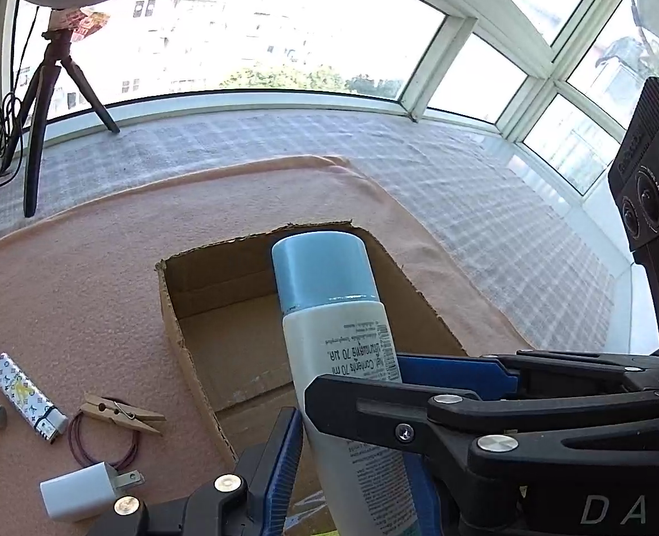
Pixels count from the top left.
If I'm looking through this camera, how far away is pixel (x=159, y=148) in millimeters?
Roughly 405 millimetres.
Compare the depth of pixel (x=381, y=71) and pixel (x=398, y=387). Which is farther?
I'd go with pixel (x=381, y=71).
Is pixel (x=273, y=97) farther from the camera than pixel (x=87, y=115), or is it the other way around?
That's pixel (x=273, y=97).
distance camera pixel (x=190, y=436)
In millimeters, please.
Estimated at 192 millimetres.
For this image, determine the depth of pixel (x=336, y=129). In millimeters, please.
Approximately 613 millimetres.
Measure the straight-line distance from pixel (x=273, y=97) to pixel (x=87, y=115). In millimeters, please.
Just about 332 millimetres.
How far do you reckon pixel (x=381, y=71) is from pixel (x=336, y=129) in millimeters?
Roughly 270 millimetres.
